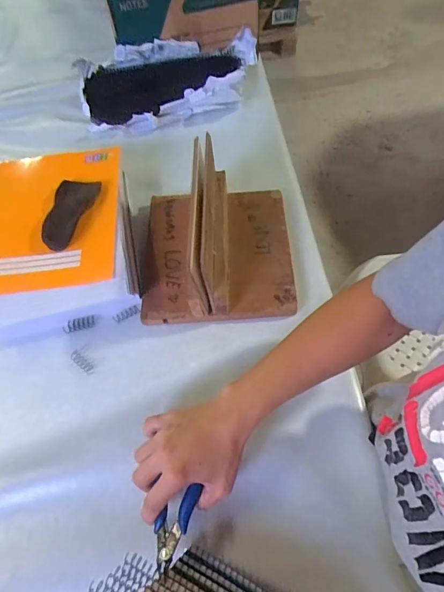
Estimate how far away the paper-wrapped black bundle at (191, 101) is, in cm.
70.2
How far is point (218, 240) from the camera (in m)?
0.426
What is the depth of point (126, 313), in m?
0.507
